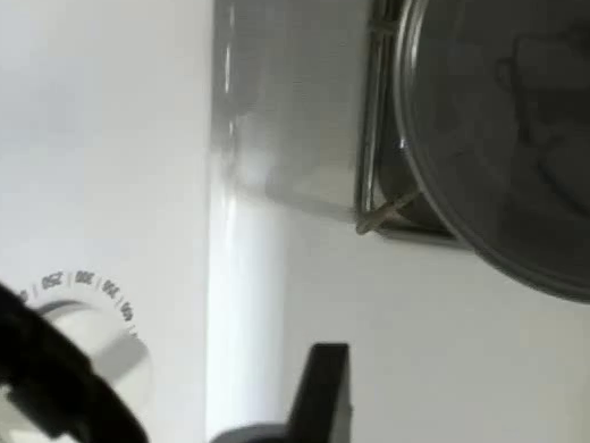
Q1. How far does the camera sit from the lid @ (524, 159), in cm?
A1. Roughly 30.6 centimeters.

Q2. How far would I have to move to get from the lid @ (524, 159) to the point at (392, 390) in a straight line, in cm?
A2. Just about 21.4 centimeters.

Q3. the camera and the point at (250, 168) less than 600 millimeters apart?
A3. Yes.

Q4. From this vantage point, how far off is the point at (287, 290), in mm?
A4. It's roughly 482 millimeters from the lens.

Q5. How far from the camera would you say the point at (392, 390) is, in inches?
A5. Looks like 18.9 inches.

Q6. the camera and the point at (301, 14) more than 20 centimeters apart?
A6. Yes.

